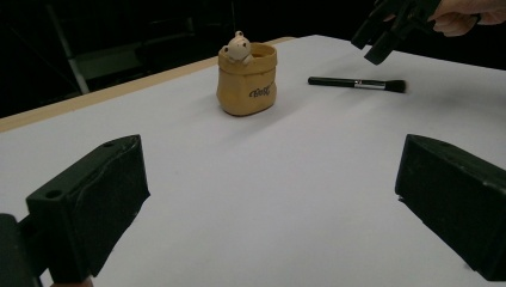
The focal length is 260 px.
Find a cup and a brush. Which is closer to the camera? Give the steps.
Cup: pixel (247, 81), depth ≈ 32.8 cm
Brush: pixel (357, 84), depth ≈ 41.8 cm
Compare the depths: 32.8 < 41.8
Closer: cup
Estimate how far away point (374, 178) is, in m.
0.256
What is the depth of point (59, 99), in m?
1.716
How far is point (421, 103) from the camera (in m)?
0.378
